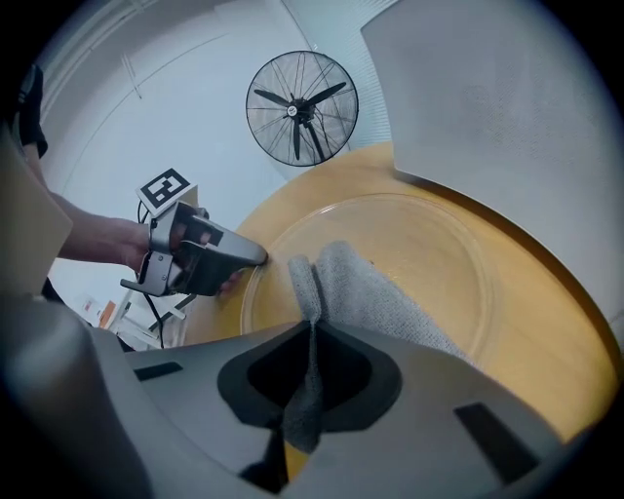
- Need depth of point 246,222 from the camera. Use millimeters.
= 380
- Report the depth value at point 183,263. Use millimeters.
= 155
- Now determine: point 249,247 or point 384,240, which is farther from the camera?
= point 249,247
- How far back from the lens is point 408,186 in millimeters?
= 214
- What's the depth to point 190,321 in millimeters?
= 203
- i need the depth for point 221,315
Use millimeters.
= 177
